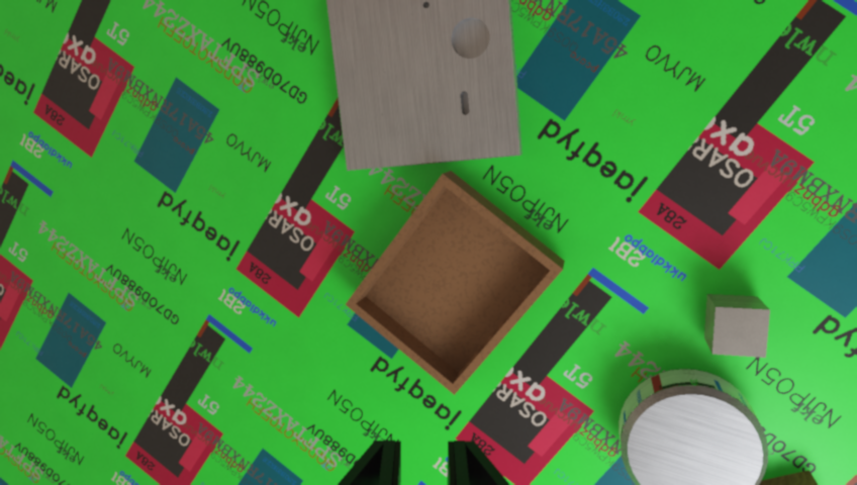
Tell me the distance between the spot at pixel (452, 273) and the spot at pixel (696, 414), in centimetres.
17.5

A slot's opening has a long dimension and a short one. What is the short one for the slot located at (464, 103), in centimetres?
0.5

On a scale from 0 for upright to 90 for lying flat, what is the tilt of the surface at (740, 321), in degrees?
90

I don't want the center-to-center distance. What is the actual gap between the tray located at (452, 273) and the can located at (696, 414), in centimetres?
8.9

